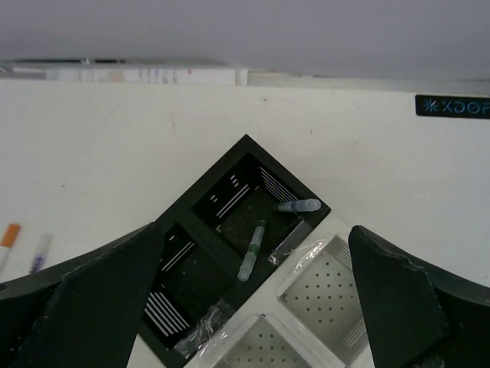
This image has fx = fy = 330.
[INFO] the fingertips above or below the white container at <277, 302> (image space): above
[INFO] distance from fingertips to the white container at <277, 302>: 0.137m
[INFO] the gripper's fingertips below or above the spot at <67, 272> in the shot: above
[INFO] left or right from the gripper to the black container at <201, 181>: left
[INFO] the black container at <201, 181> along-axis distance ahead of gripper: 0.118m
